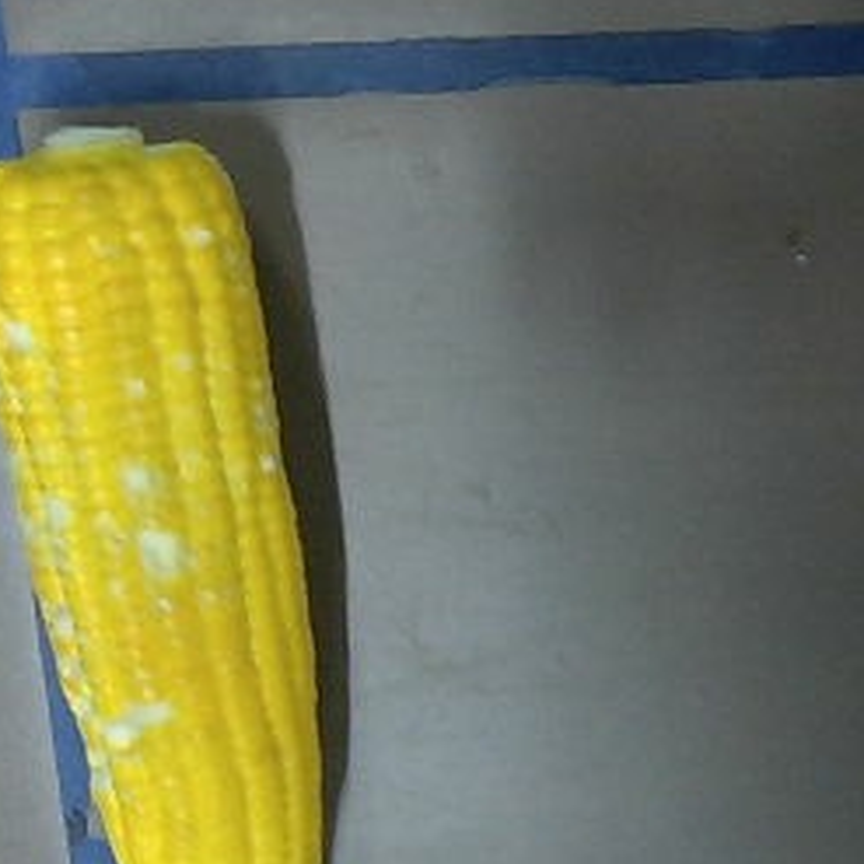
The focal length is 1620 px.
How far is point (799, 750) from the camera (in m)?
0.35
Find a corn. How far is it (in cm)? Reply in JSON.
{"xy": [113, 285], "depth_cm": 27.2}
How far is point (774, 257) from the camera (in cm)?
32.2
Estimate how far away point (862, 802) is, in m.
0.35
